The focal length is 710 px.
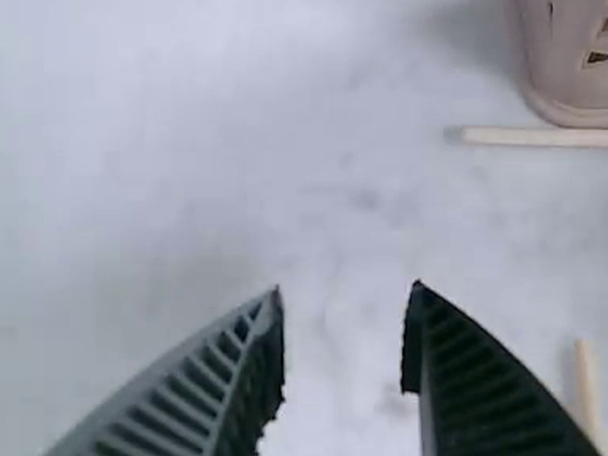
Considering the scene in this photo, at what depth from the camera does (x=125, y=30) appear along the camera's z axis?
248 mm

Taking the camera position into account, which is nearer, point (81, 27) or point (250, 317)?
point (250, 317)

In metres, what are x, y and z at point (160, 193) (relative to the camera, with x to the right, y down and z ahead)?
(-0.045, -0.011, 0.225)

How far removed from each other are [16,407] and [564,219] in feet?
0.54

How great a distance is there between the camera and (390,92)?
0.748 feet

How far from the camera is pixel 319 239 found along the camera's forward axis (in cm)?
21.4

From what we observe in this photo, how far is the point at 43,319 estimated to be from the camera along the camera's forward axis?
21.5 cm

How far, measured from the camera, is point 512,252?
8.12 inches

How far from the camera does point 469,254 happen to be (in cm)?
20.7

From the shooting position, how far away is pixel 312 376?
0.20 metres

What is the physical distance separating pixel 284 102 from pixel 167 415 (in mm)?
149

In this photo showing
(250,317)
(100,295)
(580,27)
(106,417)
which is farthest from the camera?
(100,295)

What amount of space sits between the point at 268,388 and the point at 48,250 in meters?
0.13

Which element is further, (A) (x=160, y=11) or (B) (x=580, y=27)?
(A) (x=160, y=11)

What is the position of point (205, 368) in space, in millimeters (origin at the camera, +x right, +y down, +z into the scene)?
(-15, 21, 108)

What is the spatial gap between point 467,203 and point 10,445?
14.6 cm

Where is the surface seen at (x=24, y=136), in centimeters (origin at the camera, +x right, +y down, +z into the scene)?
(-9.2, -3.0, 23.7)

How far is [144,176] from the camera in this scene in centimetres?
22.7

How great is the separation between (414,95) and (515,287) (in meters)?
0.07

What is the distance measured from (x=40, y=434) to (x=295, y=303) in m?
0.08

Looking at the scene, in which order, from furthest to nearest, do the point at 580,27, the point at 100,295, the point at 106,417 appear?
the point at 100,295 → the point at 580,27 → the point at 106,417

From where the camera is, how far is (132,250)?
8.63 inches
